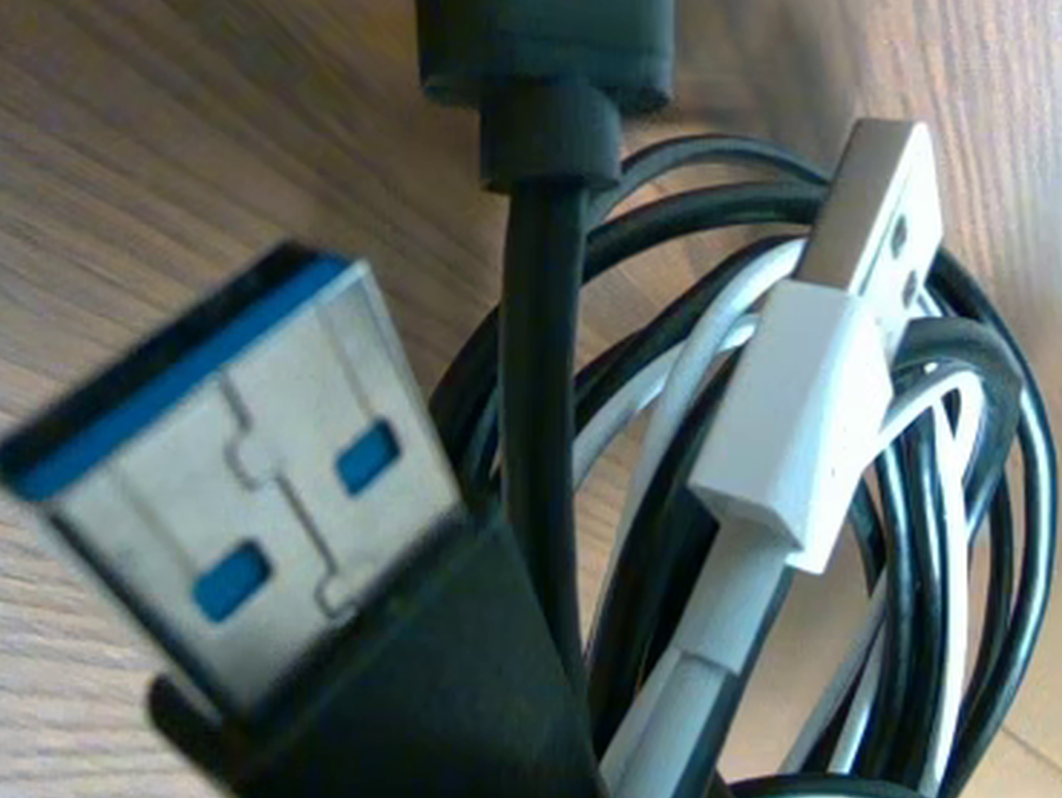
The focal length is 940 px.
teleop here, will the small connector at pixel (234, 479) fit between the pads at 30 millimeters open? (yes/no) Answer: yes
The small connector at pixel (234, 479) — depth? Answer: From where the picture was taken, the small connector at pixel (234, 479) is about 46 millimeters away.
